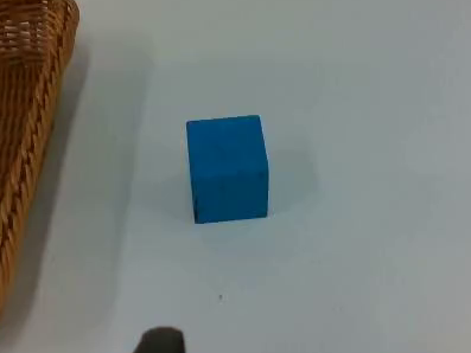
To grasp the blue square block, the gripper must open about 4.8 centimeters.
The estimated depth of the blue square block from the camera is 45.8 centimeters.
